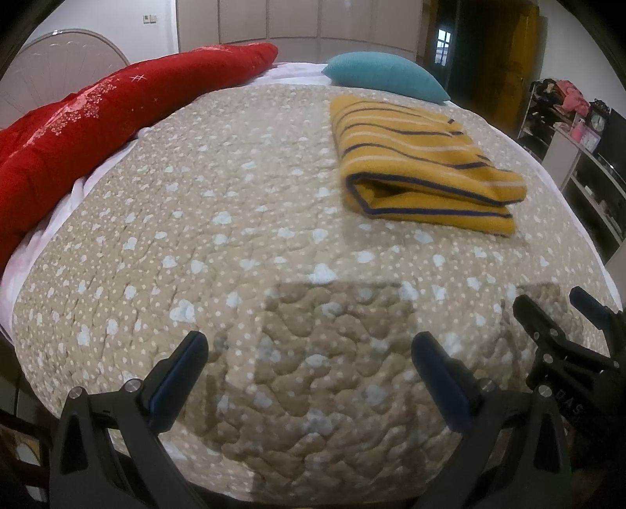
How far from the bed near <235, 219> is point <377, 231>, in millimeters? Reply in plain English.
The real-world distance between point <377, 231> and the bed near <235, 219> is approximately 115 mm.

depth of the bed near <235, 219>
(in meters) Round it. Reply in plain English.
From the viewpoint of this photo, the bed near <235, 219> is 0.19 m away.

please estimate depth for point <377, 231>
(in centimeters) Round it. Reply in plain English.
The camera is separated from point <377, 231> by 18 cm.

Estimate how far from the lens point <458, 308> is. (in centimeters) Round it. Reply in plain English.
In camera coordinates, point <458, 308> has a depth of 14 cm.

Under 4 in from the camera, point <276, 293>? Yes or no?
no

